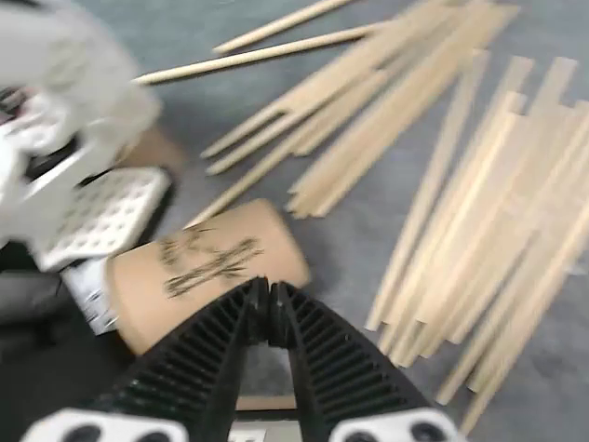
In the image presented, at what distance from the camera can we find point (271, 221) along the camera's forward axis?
207 millimetres

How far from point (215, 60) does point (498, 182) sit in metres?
0.195

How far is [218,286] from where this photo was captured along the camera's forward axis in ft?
0.645

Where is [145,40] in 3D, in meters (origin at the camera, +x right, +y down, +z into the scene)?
(-0.097, -0.118, 0.277)

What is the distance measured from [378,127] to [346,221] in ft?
0.204

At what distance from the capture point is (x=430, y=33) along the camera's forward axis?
0.888 feet

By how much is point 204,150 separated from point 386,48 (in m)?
0.134

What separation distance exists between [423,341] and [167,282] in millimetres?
153

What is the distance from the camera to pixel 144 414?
0.260 feet

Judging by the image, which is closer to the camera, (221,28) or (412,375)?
(412,375)

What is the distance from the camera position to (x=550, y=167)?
25.9cm

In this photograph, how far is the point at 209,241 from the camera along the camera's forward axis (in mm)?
202

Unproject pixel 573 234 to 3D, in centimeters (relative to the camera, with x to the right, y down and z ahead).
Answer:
(17.0, 0.9, 25.3)

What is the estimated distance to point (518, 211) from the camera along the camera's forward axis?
256mm

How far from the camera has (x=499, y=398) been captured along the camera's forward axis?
0.246 metres

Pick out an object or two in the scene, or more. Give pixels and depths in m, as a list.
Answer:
- cup (206, 266): 0.198 m
